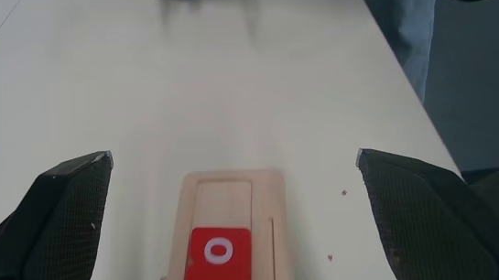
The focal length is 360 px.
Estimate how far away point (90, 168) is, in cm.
8.6
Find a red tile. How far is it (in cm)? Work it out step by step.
Position in the image: (220, 254)
Edge pixels: (188, 256), (250, 259)
Size in pixels = sqrt((250 - 188)^2 + (259 - 256)^2) = 62 px
Physical size ≈ 2.7 cm
Depth = focal length * physical size / size in pixels = 360 * 2.7 / 62 = 15.7 cm
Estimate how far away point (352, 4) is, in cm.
33.7
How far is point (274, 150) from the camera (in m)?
0.238
